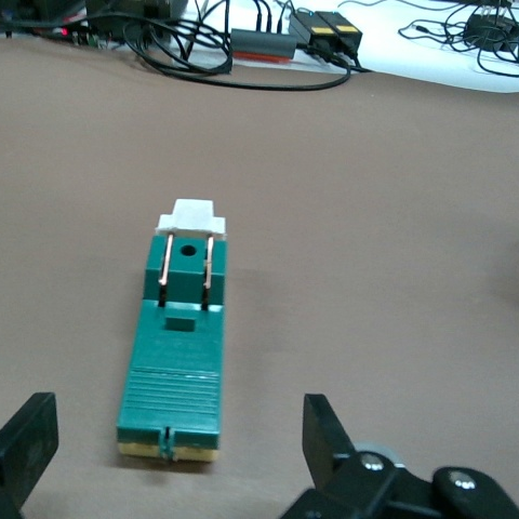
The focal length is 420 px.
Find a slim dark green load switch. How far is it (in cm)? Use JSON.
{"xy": [170, 421], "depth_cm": 17.3}
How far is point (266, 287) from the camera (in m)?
0.270
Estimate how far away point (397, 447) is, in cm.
20.0
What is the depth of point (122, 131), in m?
0.403
